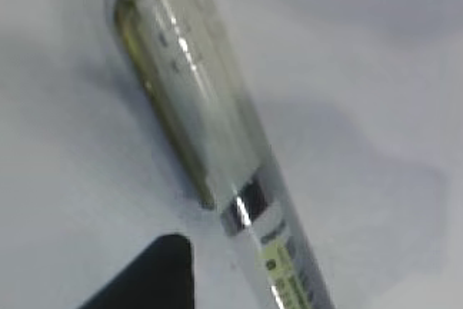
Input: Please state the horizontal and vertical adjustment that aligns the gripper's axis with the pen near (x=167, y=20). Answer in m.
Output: 0.030m to the left and 0.043m up.
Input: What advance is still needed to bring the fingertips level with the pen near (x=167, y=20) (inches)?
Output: Approx. 0.5in.
